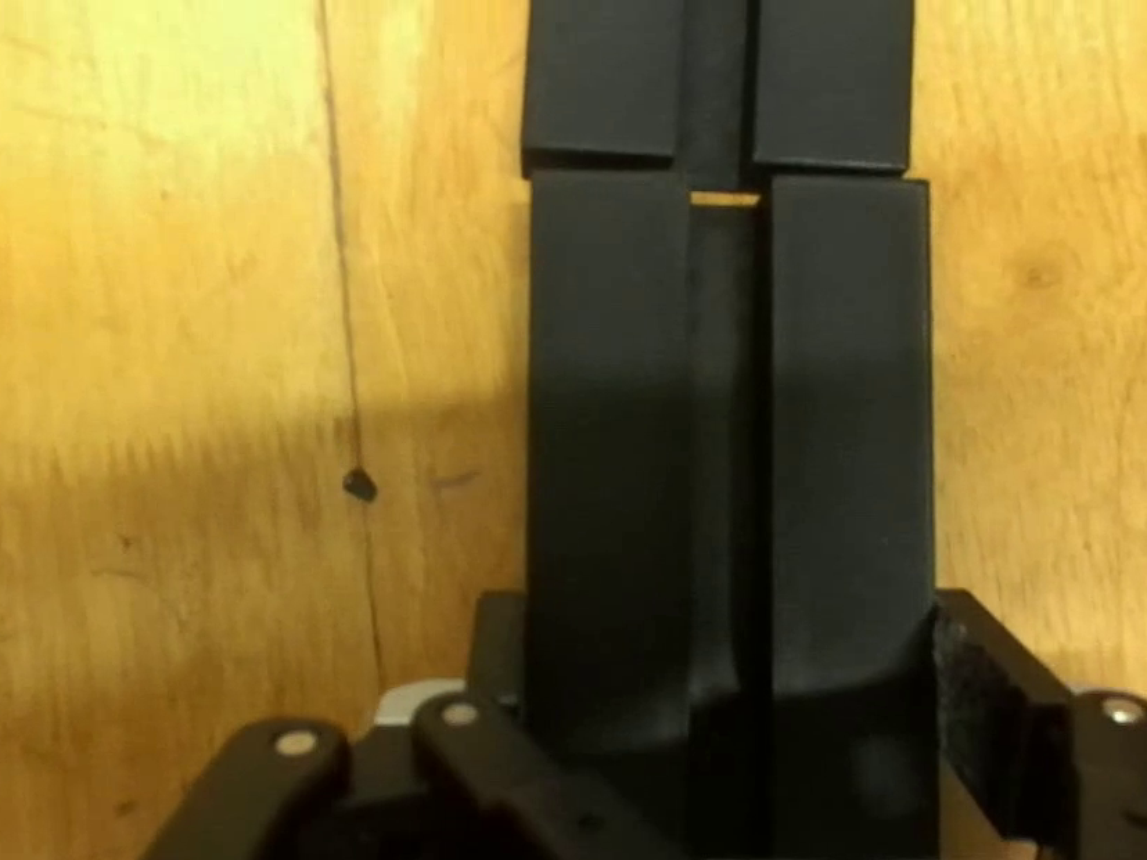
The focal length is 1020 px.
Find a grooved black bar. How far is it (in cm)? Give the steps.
Position in the image: (831, 46)
Edge pixels: (757, 83), (911, 87)
Size in pixels = sqrt((911 - 757)^2 + (87 - 83)^2) = 154 px
True size ≈ 2.5 cm
Distance from the camera = focal length * true size / size in pixels = 1020 * 2.5 / 154 = 16.6 cm
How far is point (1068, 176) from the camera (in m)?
0.18
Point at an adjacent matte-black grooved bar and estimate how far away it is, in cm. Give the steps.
Position in the image: (610, 475)
Edge pixels: (529, 502), (689, 504)
Size in pixels = sqrt((689 - 529)^2 + (504 - 502)^2) = 160 px
True size ≈ 2.5 cm
Distance from the camera = focal length * true size / size in pixels = 1020 * 2.5 / 160 = 15.9 cm
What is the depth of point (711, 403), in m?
0.16
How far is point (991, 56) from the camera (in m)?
0.18
